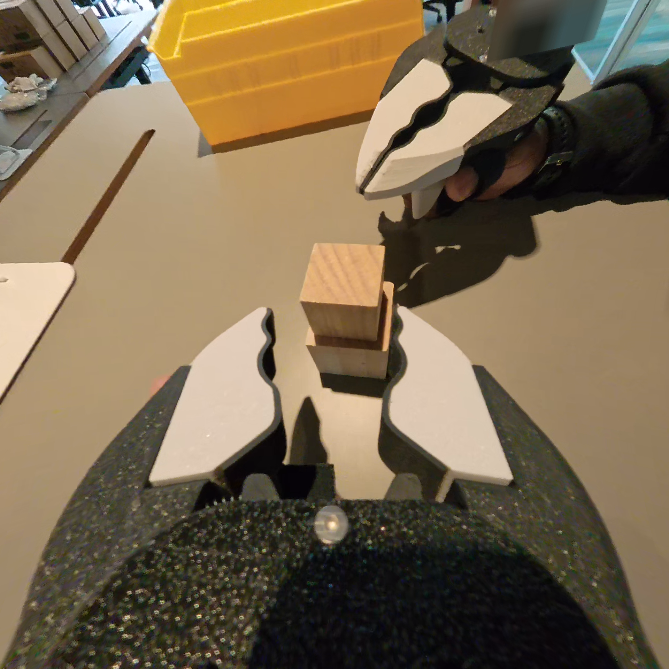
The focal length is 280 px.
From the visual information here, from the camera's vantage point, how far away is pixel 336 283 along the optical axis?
0.461 feet

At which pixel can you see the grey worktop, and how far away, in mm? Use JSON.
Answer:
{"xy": [181, 217], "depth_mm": 320}

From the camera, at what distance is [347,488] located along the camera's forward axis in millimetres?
177

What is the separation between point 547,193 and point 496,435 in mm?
288

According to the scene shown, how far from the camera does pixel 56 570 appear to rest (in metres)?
0.05

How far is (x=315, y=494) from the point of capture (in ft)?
0.58

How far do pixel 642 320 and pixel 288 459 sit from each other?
0.887ft

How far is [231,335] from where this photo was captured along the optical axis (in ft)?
0.35

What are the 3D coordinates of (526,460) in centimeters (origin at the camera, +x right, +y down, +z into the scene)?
(4.5, 2.9, 6.5)

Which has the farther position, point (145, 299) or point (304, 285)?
point (145, 299)

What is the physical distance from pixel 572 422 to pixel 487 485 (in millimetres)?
169

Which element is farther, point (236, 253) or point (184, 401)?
point (236, 253)

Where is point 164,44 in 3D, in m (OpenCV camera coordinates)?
(-0.191, -0.327, 0.317)

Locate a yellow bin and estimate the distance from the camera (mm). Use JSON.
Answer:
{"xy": [289, 65], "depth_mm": 315}

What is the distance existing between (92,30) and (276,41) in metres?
2.82

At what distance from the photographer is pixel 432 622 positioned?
40 mm

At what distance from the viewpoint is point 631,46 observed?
2065mm

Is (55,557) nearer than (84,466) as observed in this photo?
Yes

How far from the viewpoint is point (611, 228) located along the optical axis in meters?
0.24
